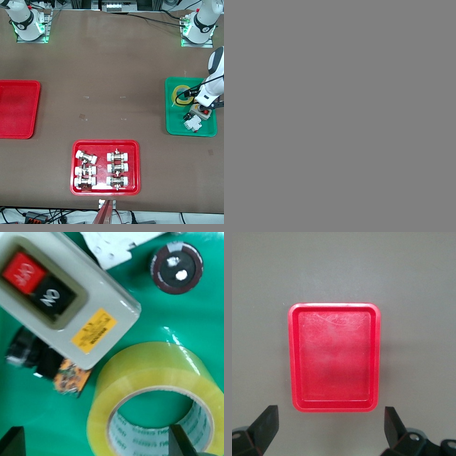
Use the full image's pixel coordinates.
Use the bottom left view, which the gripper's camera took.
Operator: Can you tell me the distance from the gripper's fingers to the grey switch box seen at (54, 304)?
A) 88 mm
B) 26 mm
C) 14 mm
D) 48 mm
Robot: A
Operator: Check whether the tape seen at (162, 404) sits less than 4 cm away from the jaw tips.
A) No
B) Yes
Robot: A
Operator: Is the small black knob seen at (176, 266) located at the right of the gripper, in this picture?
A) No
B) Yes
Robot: B
